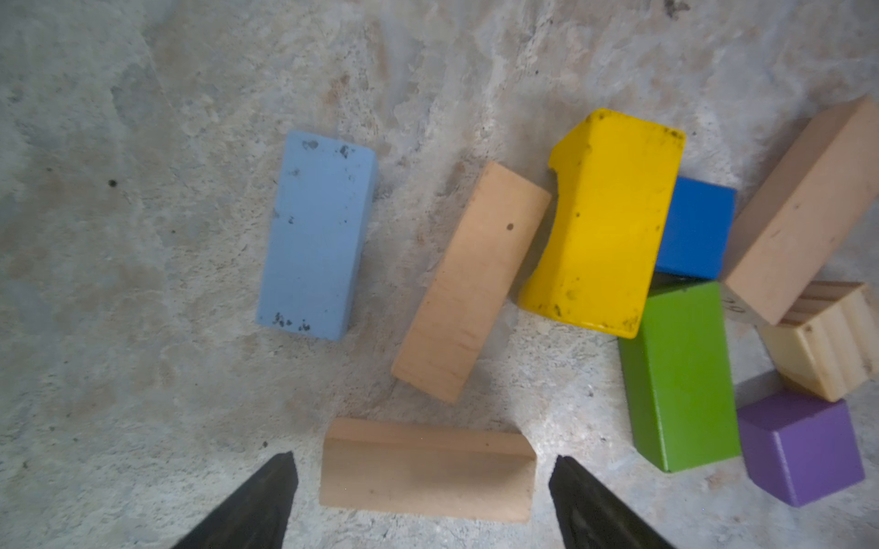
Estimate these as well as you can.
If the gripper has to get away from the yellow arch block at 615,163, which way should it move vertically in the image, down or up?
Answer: Down
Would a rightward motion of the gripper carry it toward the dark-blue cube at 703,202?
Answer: Yes
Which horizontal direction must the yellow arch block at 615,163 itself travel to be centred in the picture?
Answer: Left
